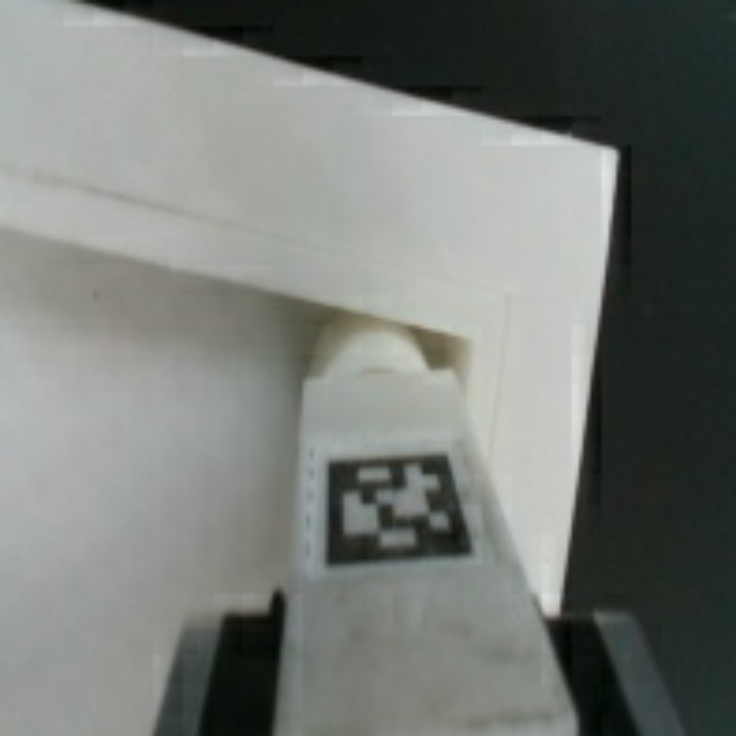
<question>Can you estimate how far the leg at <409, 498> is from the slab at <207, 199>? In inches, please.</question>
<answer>2.3 inches</answer>
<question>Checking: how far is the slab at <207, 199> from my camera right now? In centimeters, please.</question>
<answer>11.9 centimeters</answer>
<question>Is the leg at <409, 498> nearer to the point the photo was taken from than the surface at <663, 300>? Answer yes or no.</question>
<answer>Yes</answer>
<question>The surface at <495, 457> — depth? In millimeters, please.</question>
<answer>131 millimeters</answer>
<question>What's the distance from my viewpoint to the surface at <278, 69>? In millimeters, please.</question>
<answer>116 millimeters</answer>
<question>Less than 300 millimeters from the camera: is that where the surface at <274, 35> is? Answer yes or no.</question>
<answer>Yes</answer>
